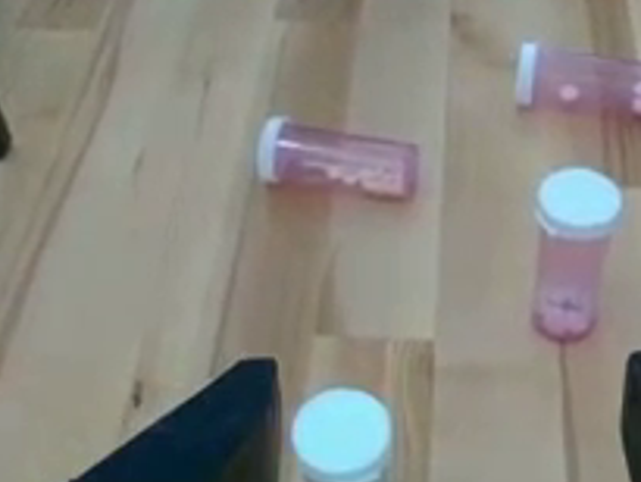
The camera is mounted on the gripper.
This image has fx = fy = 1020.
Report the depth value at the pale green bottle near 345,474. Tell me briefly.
The pale green bottle near 345,474 sits about 26.2 cm away.
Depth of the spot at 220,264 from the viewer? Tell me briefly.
Its depth is about 39.6 cm.
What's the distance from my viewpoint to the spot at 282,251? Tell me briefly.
Somewhere near 39.8 cm.
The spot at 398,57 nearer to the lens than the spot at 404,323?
no
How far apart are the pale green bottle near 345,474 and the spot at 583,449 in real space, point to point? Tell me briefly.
Roughly 10.3 cm.
